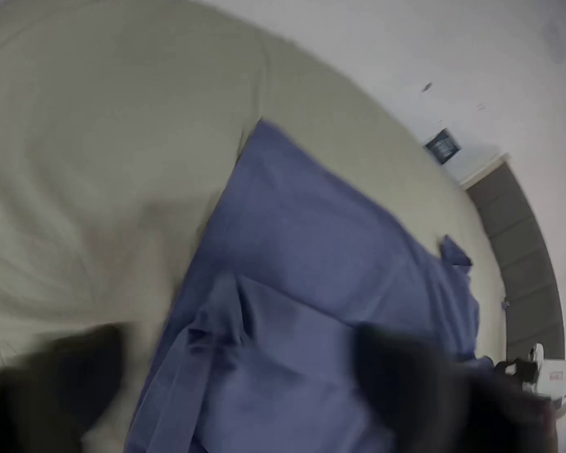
Operator: So how far away from us is the point at [232, 85] in this picture?
(1) 0.265 metres
(2) 0.437 metres
Robot: (1)
Operator: Could you estimate how much farther the point at [236, 56] is from the camera than the point at [164, 270]?
(1) 0.305 metres
(2) 0.545 metres
(3) 0.170 metres
(4) 0.975 metres
Robot: (3)
Operator: what depth is the point at [209, 161] at
(1) 0.060 metres
(2) 0.133 metres
(3) 0.089 metres
(4) 0.197 metres
Robot: (4)
Operator: Give me the depth of the point at [179, 330].
(1) 0.081 metres
(2) 0.132 metres
Robot: (2)
